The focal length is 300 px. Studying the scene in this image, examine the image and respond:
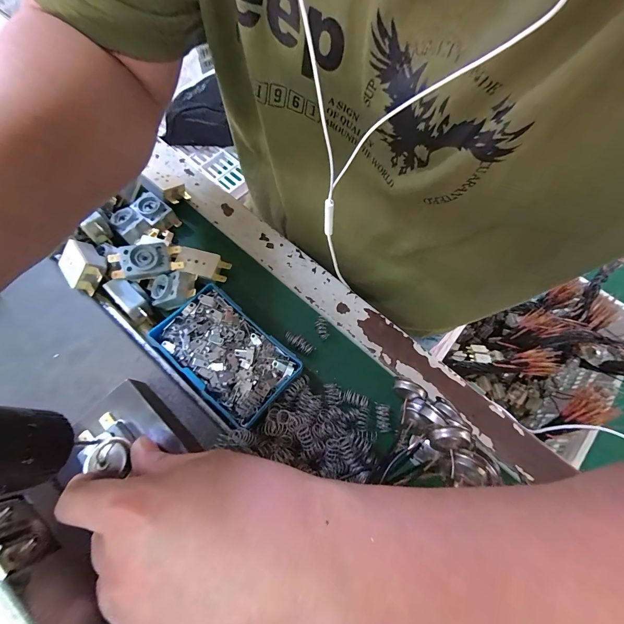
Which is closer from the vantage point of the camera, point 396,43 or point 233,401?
point 396,43

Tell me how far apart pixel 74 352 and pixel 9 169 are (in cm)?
16.0

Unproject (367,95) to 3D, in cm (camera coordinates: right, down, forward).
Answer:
(3.4, -13.4, 18.8)

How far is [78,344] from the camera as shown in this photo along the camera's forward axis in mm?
241

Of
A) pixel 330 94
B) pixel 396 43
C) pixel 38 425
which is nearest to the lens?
pixel 38 425

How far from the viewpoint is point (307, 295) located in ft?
0.979

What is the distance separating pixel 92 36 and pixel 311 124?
149 millimetres

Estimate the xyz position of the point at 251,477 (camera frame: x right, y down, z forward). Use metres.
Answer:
(-0.028, 0.076, 0.139)

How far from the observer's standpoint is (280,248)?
316 millimetres

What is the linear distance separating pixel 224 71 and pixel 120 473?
30.0cm

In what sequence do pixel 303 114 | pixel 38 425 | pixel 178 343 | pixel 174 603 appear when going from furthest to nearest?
pixel 178 343, pixel 303 114, pixel 38 425, pixel 174 603

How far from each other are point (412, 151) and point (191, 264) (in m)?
0.207

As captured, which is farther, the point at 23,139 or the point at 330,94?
the point at 330,94

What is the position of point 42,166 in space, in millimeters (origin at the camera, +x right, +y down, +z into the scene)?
(-120, -65, 134)

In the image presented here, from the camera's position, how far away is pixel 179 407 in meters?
0.228

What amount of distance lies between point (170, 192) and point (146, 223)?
0.144ft

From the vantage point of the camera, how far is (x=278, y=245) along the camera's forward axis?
0.317 metres

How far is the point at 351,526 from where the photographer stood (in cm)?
11.6

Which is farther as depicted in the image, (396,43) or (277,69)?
(277,69)

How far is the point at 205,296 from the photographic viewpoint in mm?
271

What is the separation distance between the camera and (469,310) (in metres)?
0.273

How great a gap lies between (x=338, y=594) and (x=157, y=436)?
145 mm

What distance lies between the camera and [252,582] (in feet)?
0.373
